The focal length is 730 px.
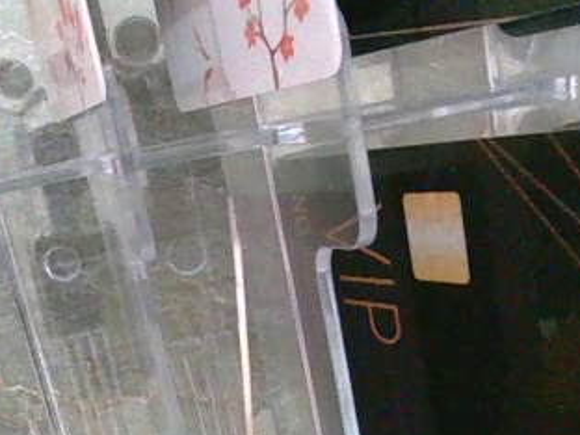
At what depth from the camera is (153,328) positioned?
151mm

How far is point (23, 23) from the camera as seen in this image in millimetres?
140

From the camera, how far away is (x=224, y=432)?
15.5 centimetres

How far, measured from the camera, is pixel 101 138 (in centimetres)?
14.5

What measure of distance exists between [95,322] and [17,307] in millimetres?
16

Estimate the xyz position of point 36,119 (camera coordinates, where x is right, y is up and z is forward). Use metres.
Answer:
(-0.050, 0.019, 0.143)

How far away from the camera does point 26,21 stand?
0.140 meters

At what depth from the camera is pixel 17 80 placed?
0.141 meters

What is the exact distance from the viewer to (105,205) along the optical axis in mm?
147

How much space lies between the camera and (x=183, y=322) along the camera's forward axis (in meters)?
0.152

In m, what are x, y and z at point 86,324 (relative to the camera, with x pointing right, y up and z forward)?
(-0.043, -0.022, 0.149)
